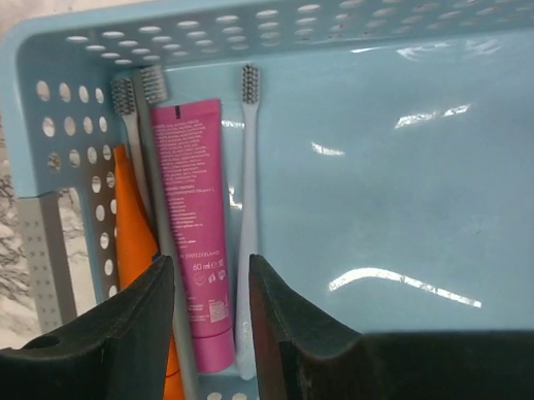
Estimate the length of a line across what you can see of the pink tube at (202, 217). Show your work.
True span: about 14.8 cm
Edges: (185, 105), (227, 367)
Span in pixels = sqrt((227 - 185)^2 + (367 - 105)^2) = 265 px
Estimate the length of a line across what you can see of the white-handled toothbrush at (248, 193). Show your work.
True span: about 18.0 cm
Edges: (244, 378), (252, 65)
Span in pixels = sqrt((252 - 244)^2 + (378 - 65)^2) = 313 px
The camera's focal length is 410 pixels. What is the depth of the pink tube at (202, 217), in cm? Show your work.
Depth = focal length * true span / span in pixels = 410 * 14.8 / 265 = 22.9 cm
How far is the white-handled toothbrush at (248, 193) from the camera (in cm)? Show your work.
Depth = focal length * true span / span in pixels = 410 * 18.0 / 313 = 23.6 cm
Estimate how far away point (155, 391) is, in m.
0.109
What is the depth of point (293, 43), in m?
0.196
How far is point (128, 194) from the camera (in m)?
0.203
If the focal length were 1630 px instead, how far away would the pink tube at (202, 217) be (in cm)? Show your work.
Depth = focal length * true span / span in pixels = 1630 * 14.8 / 265 = 91.0 cm
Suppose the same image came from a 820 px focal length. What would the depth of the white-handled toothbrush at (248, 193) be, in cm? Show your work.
Depth = focal length * true span / span in pixels = 820 * 18.0 / 313 = 47.2 cm
